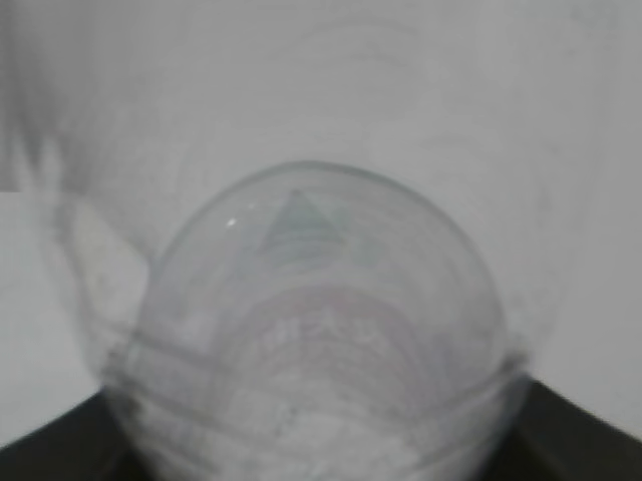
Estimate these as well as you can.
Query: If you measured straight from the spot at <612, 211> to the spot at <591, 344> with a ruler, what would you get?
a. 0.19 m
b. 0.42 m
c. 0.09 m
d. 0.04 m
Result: c
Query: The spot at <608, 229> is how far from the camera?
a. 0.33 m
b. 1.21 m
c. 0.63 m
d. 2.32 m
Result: a
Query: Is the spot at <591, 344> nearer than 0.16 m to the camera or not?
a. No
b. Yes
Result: a
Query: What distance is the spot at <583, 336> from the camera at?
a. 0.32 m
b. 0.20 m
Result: a
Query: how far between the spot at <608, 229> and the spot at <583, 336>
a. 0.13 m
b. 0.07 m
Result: b
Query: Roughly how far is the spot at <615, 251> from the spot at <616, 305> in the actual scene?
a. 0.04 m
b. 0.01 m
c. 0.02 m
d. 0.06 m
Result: a
